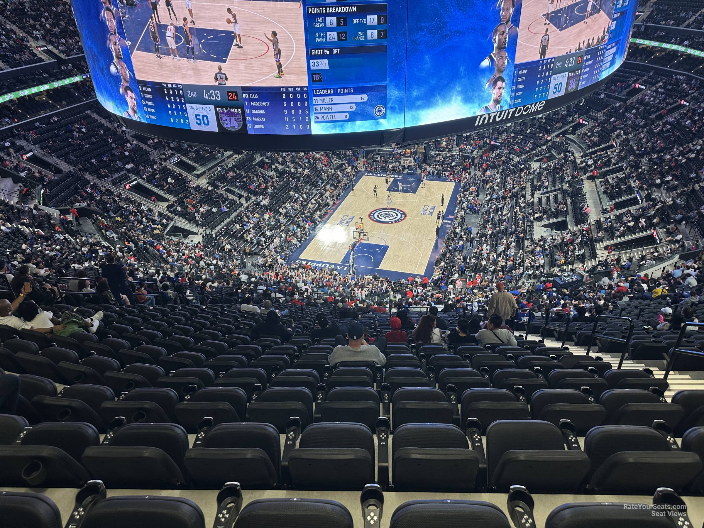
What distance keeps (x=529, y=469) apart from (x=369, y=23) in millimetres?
12370

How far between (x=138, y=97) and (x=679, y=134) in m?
33.3

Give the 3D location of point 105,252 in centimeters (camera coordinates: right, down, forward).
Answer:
(-1231, -56, 2083)

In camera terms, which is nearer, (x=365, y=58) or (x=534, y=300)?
(x=365, y=58)

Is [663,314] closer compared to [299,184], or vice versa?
[663,314]

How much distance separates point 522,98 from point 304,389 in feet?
46.0

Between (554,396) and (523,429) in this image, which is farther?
(554,396)

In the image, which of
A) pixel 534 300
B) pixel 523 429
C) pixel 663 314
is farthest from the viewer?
pixel 534 300

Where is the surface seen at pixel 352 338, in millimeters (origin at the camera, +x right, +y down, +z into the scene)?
(2, 1171, 6551)

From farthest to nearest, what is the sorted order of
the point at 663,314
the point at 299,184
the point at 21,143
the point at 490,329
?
the point at 299,184
the point at 21,143
the point at 663,314
the point at 490,329

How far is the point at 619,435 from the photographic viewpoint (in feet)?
10.5

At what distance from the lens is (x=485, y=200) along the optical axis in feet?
117

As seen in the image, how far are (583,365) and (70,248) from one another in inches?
882

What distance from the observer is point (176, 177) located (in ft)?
109

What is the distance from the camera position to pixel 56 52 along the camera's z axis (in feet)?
118

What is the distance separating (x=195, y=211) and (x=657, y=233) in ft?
96.2

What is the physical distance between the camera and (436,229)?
1289 inches

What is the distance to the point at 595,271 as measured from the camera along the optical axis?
2123 centimetres

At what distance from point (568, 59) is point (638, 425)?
15.1 m

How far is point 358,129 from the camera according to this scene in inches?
534

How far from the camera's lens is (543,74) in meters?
14.7

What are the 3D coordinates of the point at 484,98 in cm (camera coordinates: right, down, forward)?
(449, -561, 1413)

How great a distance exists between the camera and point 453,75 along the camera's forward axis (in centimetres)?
1345
